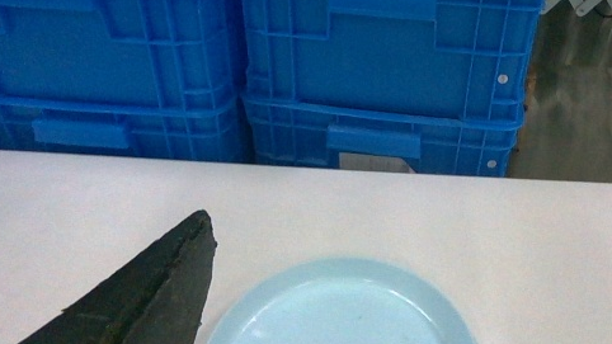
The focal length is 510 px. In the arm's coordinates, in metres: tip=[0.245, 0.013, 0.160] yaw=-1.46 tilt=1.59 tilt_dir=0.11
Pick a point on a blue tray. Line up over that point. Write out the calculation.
Blue tray: at (342, 340)
Where the gripper would land: below the image
Gap right in the image ~ -0.029 m
Gap up in the image ~ 0.165 m
Image right, in the arm's axes = (cos(yaw), sin(yaw)) = (cos(-1.46), sin(-1.46)) = (0.111, -0.994)
Image up, in the arm's axes = (-sin(yaw), cos(yaw)) = (0.994, 0.111)
Move = gap right * image right + gap up * image up = -0.029 * (0.111, -0.994) + 0.165 * (0.994, 0.111) = (0.161, 0.047) m
Goal = tip + move = (0.245, 0.013) + (0.161, 0.047) = (0.406, 0.060) m
Length of the move = sqrt(0.161**2 + 0.047**2) = 0.168 m
Lined up to begin with (within 0.02 m)? 0.168 >= 0.02, so no
